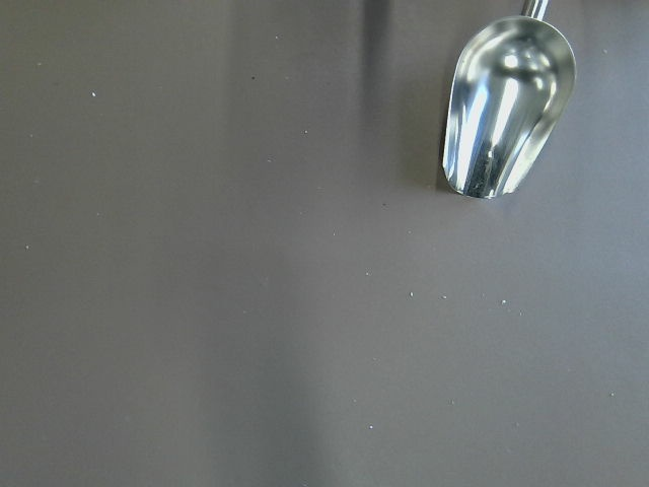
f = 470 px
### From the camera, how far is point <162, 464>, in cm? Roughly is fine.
41 cm

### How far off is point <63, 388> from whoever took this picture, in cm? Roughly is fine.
42 cm

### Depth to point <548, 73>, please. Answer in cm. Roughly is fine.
39 cm

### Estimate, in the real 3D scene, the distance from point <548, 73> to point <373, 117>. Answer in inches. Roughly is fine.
6 in

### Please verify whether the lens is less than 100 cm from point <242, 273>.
Yes

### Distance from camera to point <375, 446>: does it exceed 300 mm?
Yes

